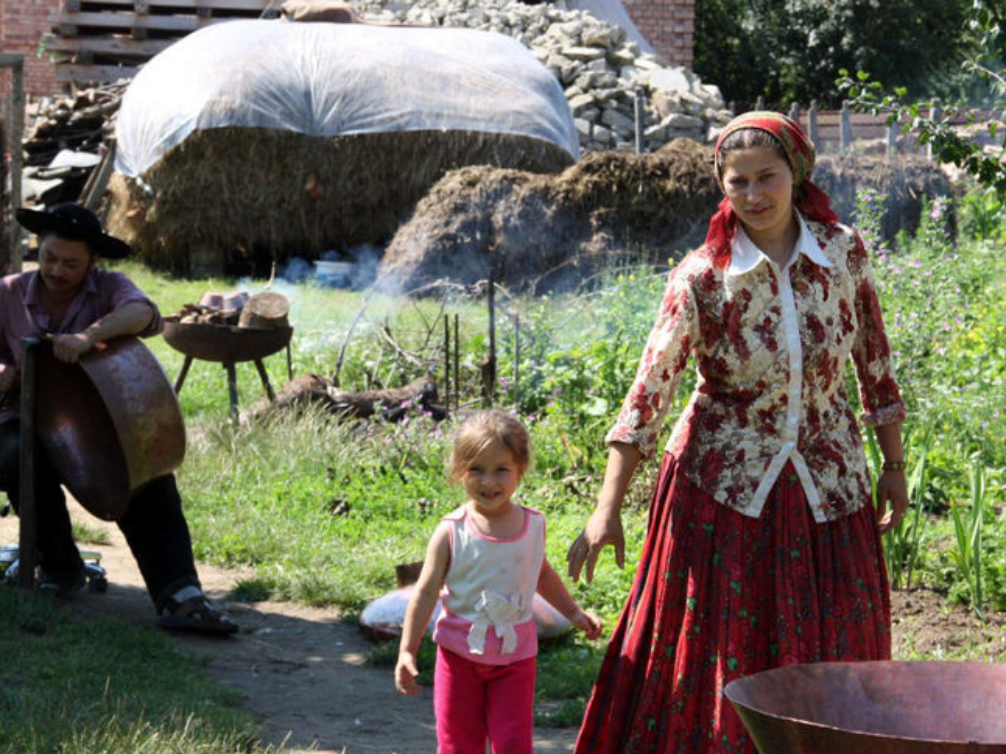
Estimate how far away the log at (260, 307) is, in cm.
975.8
